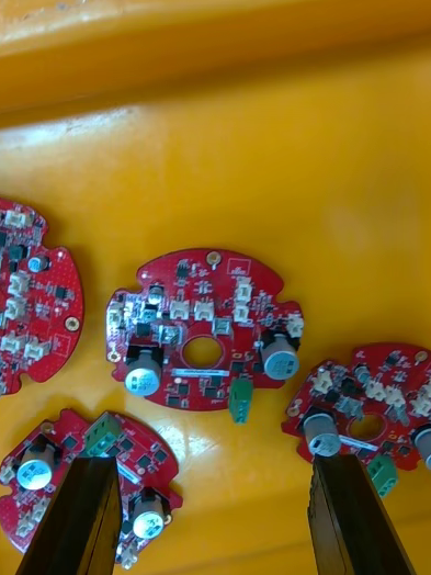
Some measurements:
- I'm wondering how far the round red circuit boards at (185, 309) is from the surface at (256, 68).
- 0.107 m
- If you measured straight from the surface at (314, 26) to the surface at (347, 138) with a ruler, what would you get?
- 0.058 m
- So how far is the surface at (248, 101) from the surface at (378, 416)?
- 0.172 m
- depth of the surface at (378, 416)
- 0.230 m
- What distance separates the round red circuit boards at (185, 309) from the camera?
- 0.191 m
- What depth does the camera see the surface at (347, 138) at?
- 0.189 m
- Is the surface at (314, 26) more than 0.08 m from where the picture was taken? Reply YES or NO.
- YES
